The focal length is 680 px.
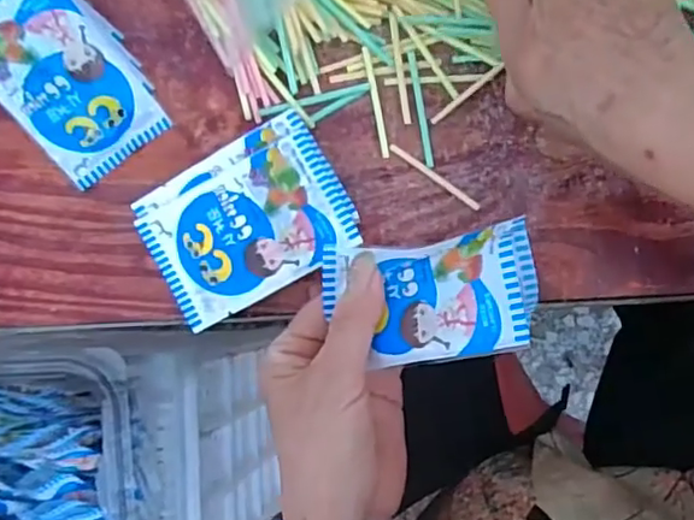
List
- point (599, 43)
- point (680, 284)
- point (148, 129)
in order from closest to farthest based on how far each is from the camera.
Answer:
point (599, 43) → point (680, 284) → point (148, 129)

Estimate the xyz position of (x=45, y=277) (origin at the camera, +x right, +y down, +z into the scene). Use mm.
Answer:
(-173, 11, 421)

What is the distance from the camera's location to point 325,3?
38.1cm

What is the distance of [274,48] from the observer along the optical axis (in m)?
0.40

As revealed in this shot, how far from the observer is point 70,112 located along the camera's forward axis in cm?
40.5

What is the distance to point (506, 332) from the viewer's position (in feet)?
0.90

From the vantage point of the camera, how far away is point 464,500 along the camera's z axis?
43.0 cm

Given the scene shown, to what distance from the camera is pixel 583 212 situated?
37.6cm

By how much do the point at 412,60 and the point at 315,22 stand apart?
5.7 centimetres

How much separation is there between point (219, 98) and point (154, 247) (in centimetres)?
9.5

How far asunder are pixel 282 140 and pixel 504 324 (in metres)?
0.17

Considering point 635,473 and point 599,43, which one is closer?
point 599,43

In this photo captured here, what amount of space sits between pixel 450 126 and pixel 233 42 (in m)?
0.13

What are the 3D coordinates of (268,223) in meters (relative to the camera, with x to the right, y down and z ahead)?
(-0.041, -0.019, 0.375)

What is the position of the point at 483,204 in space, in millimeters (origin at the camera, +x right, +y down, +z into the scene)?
(79, -32, 384)

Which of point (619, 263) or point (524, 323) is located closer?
point (524, 323)

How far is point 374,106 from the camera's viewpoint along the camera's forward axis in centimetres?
39.1

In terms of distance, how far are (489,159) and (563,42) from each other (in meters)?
0.09

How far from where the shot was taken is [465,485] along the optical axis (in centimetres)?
43.8

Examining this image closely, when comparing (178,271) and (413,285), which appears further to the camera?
(178,271)

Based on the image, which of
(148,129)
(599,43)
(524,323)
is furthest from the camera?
(148,129)

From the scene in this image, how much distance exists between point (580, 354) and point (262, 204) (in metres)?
0.73

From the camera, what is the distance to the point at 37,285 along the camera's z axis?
0.42 meters
